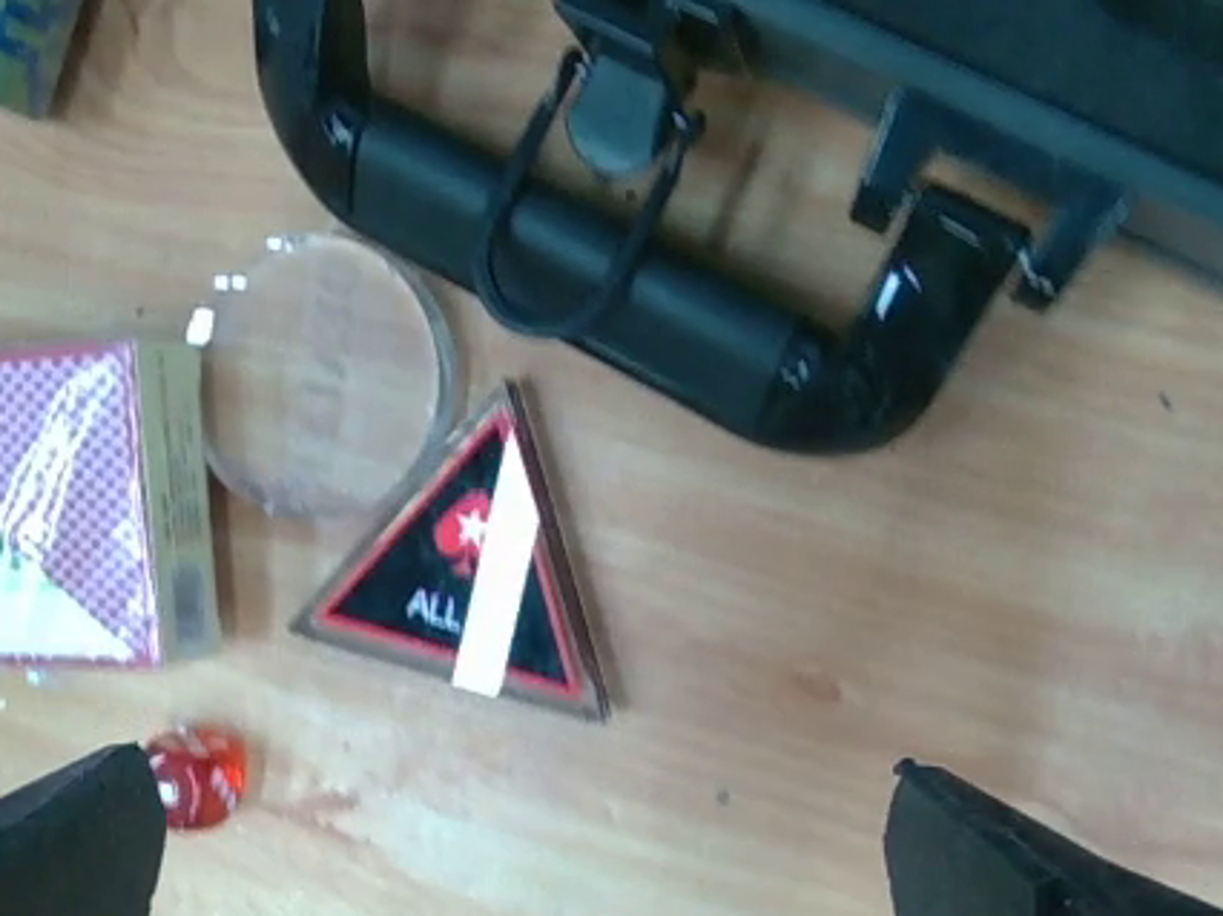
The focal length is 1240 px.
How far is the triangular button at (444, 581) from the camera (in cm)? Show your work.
Real size ≈ 5.8 cm
Edge pixels: (297, 621), (563, 549)
Apparent size = √((563 - 297)² + (621 - 549)²) = 276 px
Distance from the camera = focal length · real size / apparent size = 1240 · 5.8 / 276 = 26.1 cm
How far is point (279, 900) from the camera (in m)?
0.277
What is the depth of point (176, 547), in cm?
24.6
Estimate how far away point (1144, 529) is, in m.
0.219
